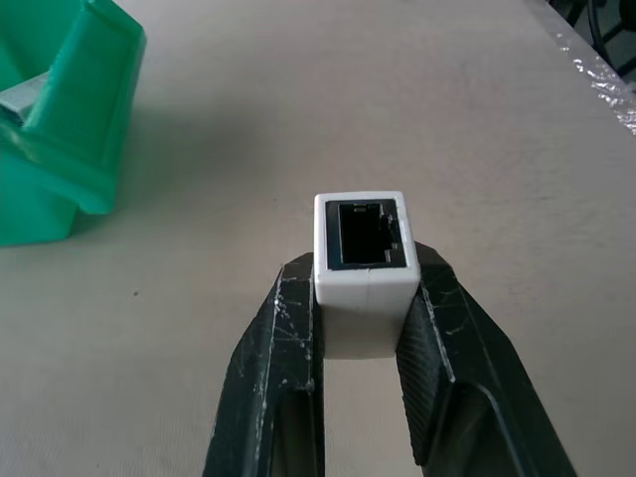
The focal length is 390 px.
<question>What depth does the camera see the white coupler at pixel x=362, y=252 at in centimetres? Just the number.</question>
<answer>8.1</answer>
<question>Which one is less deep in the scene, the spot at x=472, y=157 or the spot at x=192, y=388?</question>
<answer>spot at x=192, y=388</answer>
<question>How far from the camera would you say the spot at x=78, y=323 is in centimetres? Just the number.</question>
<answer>12.1</answer>
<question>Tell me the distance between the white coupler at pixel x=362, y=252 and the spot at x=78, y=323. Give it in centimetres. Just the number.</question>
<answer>9.6</answer>
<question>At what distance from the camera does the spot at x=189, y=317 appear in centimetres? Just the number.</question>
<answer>12.2</answer>
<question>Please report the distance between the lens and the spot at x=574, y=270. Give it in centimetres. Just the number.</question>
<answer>13.5</answer>
